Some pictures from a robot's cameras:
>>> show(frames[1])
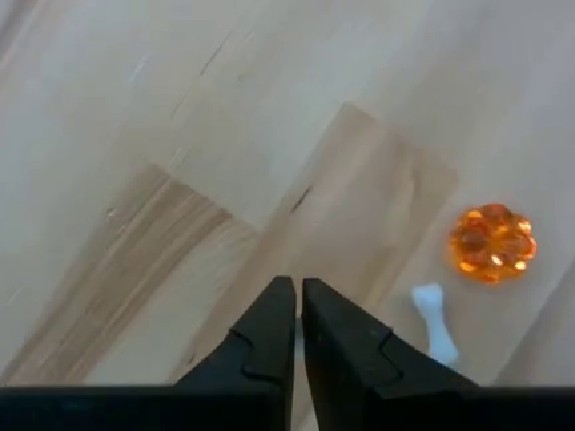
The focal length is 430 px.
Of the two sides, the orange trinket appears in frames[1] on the right.
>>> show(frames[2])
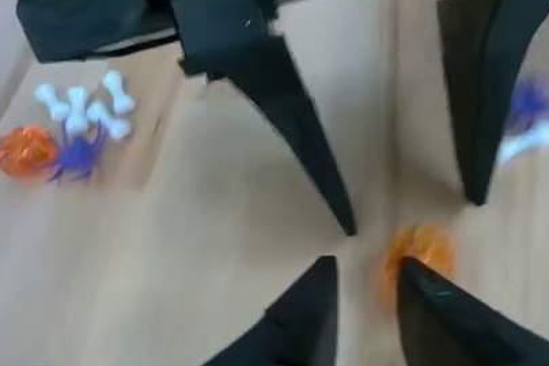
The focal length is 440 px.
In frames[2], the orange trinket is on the left.
